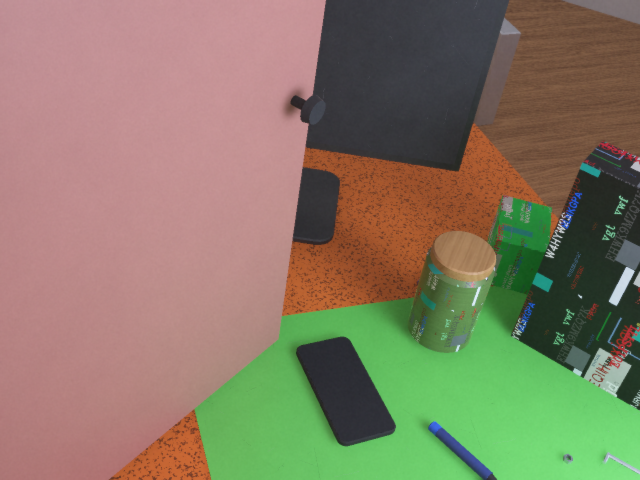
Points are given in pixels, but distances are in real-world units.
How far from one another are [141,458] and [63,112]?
0.457m

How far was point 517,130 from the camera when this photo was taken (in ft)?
9.099

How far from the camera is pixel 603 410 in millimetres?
1000

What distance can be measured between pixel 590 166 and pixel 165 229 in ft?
1.533

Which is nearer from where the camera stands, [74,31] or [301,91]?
[74,31]

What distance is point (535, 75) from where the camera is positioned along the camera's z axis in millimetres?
3083

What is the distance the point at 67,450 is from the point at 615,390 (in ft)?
2.129

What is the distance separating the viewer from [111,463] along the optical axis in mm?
831

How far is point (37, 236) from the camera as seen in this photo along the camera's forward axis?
1.899 ft

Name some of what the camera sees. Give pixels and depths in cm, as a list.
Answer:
- phone [345, 391]: 96.1 cm

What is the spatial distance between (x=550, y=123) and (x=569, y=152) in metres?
0.170

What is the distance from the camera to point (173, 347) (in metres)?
0.814

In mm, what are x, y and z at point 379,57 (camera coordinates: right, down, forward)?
(76, -233, 1051)

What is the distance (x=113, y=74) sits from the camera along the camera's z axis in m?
0.560

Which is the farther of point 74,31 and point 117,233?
point 117,233

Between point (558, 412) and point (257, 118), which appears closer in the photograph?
point (257, 118)

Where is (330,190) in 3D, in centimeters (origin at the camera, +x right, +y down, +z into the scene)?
(1.6, -7.5, 124.5)

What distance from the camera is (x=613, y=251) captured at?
3.020 feet
